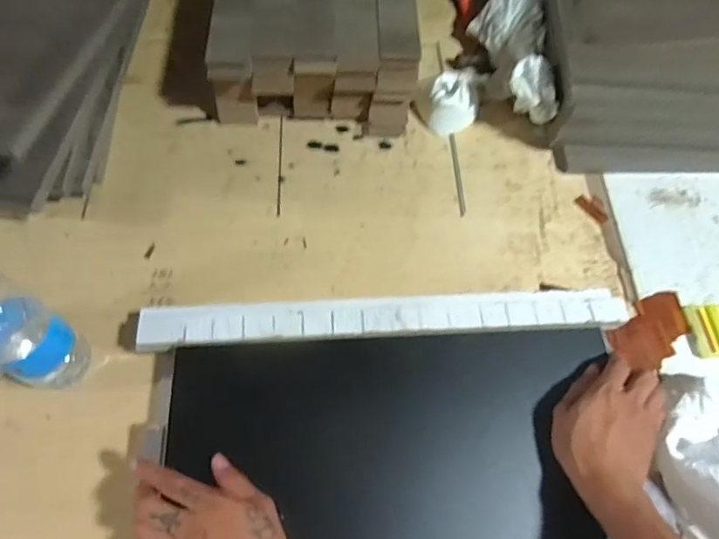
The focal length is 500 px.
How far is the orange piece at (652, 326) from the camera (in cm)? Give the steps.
Endpoints: (614, 352), (675, 293)
Physical span ≈ 9.8 cm
Span in pixels = √((675 − 614)² + (352 − 293)²) = 85 px
Distance from the camera = focal length × physical span / span in pixels = 500 × 9.8 / 85 = 57.6 cm
